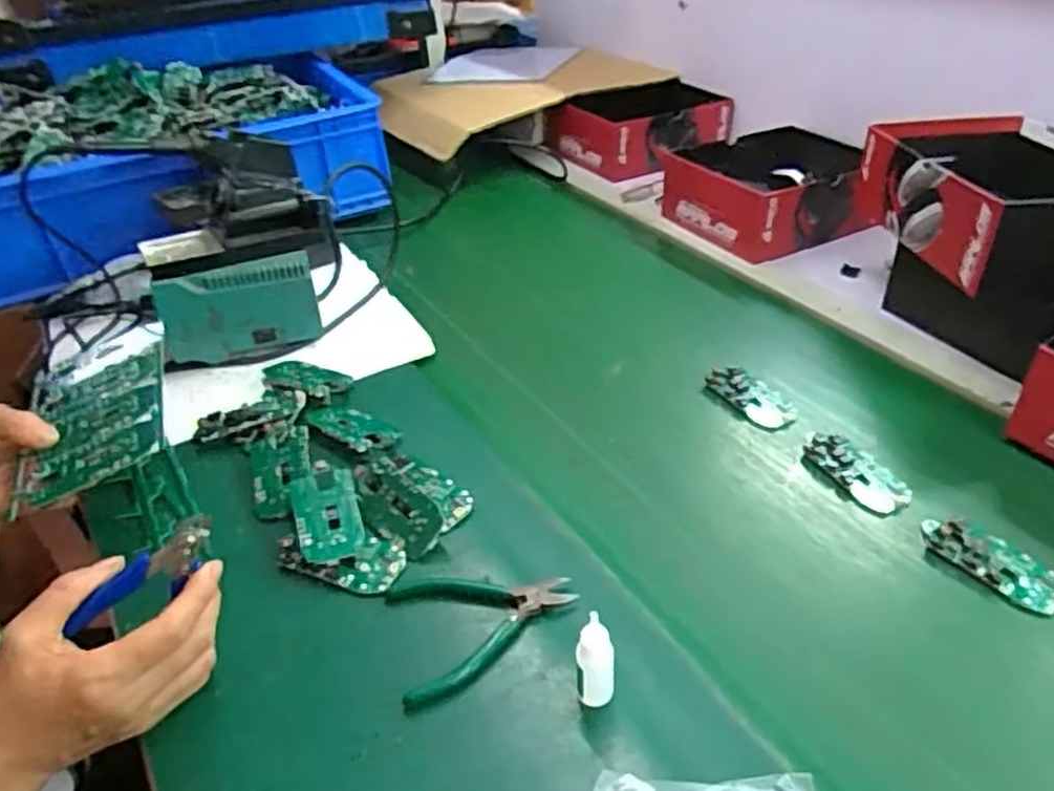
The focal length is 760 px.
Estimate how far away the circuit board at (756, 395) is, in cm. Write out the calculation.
Edges: (711, 369), (790, 425)
Actual size across the view ≈ 9.0 cm
Size in pixels = sqrt((790 - 711)^2 + (425 - 369)^2) = 97 px
Depth = focal length * actual size / size in pixels = 760 * 9.0 / 97 = 70.5 cm
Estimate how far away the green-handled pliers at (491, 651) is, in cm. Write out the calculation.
Edges: (385, 596), (578, 597)
Actual size across the view ≈ 12.9 cm
Size in pixels = sqrt((578 - 385)^2 + (597 - 596)^2) = 193 px
Depth = focal length * actual size / size in pixels = 760 * 12.9 / 193 = 50.8 cm
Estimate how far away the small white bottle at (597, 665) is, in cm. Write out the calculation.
Edges: (595, 610), (594, 708)
Actual size across the view ≈ 5.7 cm
Size in pixels = sqrt((595 - 594)^2 + (708 - 610)^2) = 98 px
Depth = focal length * actual size / size in pixels = 760 * 5.7 / 98 = 44.2 cm
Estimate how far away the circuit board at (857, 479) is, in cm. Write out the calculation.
Edges: (806, 436), (904, 508)
Actual size across the view ≈ 10.0 cm
Size in pixels = sqrt((904 - 806)^2 + (508 - 436)^2) = 122 px
Depth = focal length * actual size / size in pixels = 760 * 10.0 / 122 = 62.3 cm
